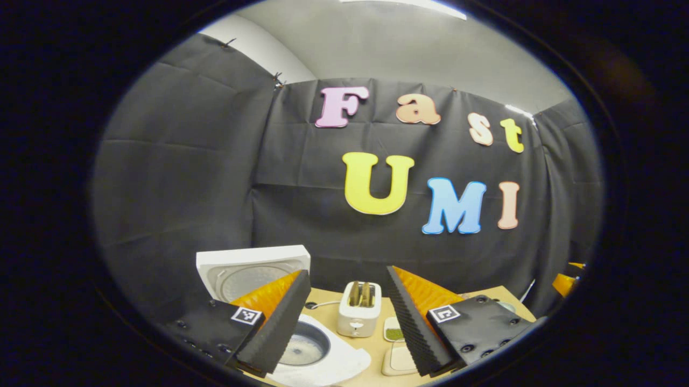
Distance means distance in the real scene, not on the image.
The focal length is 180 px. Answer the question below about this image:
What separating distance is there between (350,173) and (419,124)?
0.497 meters

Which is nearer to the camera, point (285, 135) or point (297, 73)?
point (285, 135)

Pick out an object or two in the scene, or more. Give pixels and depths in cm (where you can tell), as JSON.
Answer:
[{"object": "white rice cooker", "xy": [323, 361]}, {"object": "toaster", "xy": [359, 309], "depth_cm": 44.1}, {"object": "rice tray", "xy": [398, 359]}]

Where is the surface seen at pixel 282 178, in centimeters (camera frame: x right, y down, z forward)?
(-34.1, -12.0, 89.2)

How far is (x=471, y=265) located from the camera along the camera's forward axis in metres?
0.742

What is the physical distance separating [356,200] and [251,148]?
0.705m

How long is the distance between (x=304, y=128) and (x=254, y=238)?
79.6 cm

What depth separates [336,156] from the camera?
2.838 ft

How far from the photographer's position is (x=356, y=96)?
0.864 metres

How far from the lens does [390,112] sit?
2.734 ft

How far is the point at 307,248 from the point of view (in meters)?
0.877

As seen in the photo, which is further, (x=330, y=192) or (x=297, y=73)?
(x=297, y=73)

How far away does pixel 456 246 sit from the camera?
2.530 feet

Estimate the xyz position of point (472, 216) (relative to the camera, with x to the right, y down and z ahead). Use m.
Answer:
(0.714, 0.117, 0.769)

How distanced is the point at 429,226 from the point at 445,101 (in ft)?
2.866

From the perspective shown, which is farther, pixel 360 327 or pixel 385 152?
pixel 385 152

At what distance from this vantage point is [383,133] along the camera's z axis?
0.837 meters

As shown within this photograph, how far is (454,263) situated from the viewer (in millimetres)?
768
